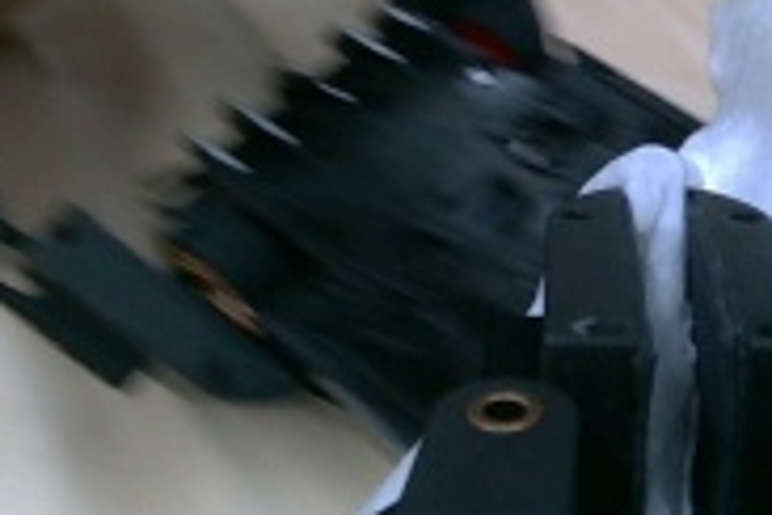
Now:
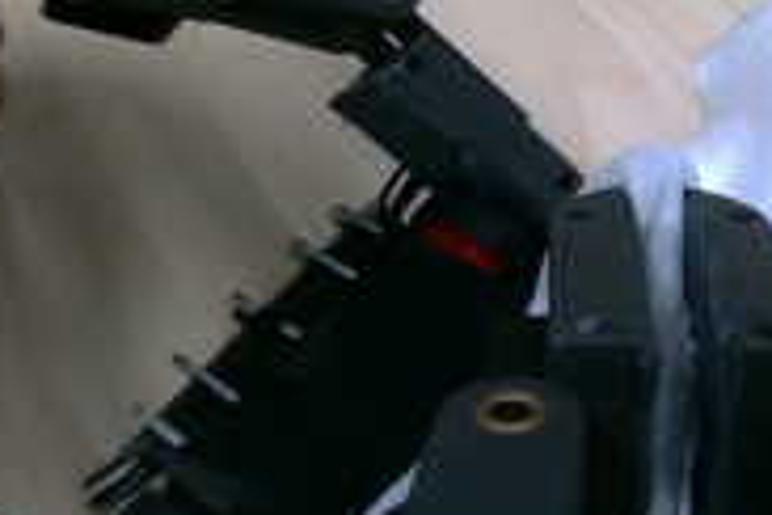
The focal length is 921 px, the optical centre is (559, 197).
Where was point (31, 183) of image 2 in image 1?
[76, 61]
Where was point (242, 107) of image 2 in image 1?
[259, 6]
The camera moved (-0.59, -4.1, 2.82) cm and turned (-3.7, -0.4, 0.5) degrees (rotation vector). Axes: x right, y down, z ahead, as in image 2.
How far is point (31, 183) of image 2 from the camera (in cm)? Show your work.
Match in image 1: (76, 61)
Lens distortion: small
With the camera's turn undone = (76, 61) rotated by (3.7, 0.4, -0.5) degrees = (77, 4)
Disparity in y = 4 − 183 = -179 px
Pixels from centre = 4 − 197 = -193 px
Depth = (focal length × move down − pixels from centre × move ahead) / disparity = (921 × (-4.1) − (-193) × 2.82) / (-179) = (-3776.1 − (-544.26)) / (-179) = -3231.84 / (-179) = 18.1 cm
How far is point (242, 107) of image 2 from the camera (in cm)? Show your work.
Match in image 1: (259, 6)
Lens distortion: small
With the camera's turn undone = (259, 6) rotated by (3.7, 0.4, -0.5) degrees = (260, -54)
Disparity in y = -54 − 107 = -161 px
Pixels from centre = -54 − 197 = -251 px
Depth = (focal length × move down − pixels from centre × move ahead) / disparity = (921 × (-4.1) − (-251) × 2.82) / (-161) = (-3776.1 − (-707.82)) / (-161) = -3068.28 / (-161) = 19.1 cm
